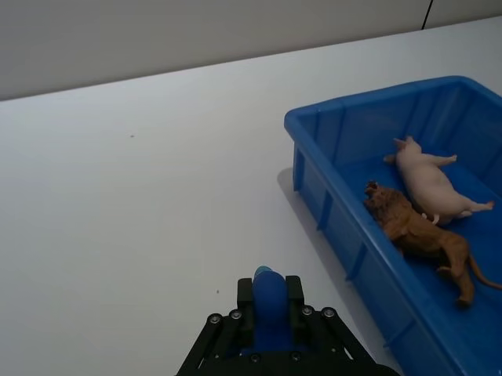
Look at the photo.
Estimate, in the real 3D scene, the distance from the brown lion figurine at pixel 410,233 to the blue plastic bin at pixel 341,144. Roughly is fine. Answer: about 9 cm
